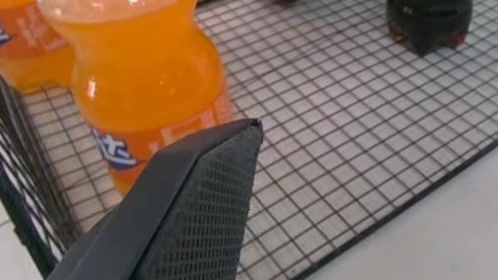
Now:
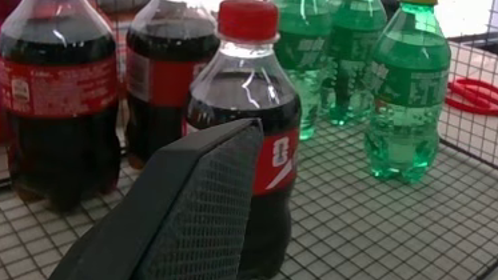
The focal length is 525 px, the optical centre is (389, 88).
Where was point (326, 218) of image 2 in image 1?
[492, 4]
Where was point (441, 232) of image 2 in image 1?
out of view
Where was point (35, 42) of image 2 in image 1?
out of view
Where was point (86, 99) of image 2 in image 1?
out of view
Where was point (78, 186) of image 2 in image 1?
out of view
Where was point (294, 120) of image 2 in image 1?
out of view
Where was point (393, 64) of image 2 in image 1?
out of view
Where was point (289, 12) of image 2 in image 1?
out of view
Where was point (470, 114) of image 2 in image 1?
out of view
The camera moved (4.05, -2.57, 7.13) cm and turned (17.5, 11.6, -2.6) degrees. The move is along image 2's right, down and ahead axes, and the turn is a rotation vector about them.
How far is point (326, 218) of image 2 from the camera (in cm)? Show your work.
In image 1: (492, 4)
Lens distortion: small
With the camera's turn undone = (492, 4) rotated by (-17.5, -11.6, 2.6) degrees = (384, 168)
Shift in x = 384 - 326 = 58 px
Pixels from centre = 384 - 389 = -5 px
Depth = (focal length · move right - pixels from centre · move ahead) / shift = (525 · 4.05 - (-5) · 7.13) / 58 = (2126.25 - (-35.65)) / 58 = 2161.9 / 58 = 37.3 cm
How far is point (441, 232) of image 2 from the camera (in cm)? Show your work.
In image 1: out of view, so can't triangulate
Estimated depth ≈ 37.3 cm
